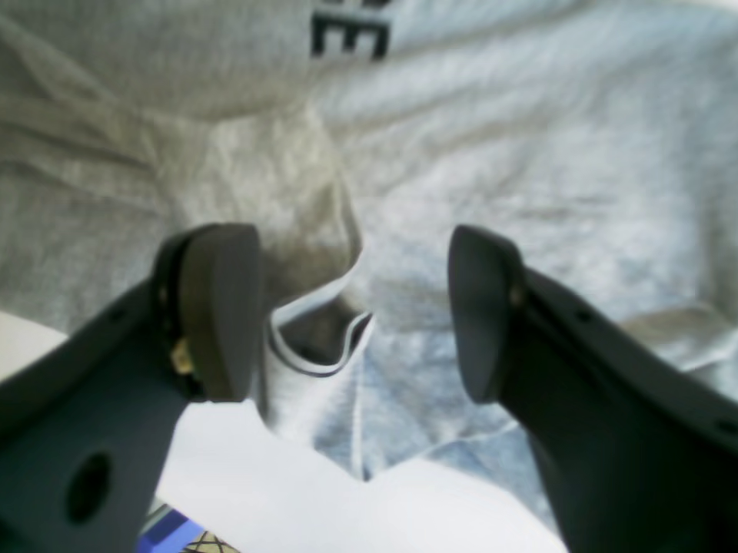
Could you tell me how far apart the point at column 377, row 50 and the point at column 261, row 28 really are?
0.052 m
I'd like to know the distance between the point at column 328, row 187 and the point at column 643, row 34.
0.147 m
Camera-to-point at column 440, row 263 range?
0.162 m
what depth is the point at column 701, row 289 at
0.176 m
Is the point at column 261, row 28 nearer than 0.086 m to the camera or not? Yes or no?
no
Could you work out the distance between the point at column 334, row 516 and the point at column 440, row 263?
0.127 m
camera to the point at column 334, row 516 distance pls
0.192 m
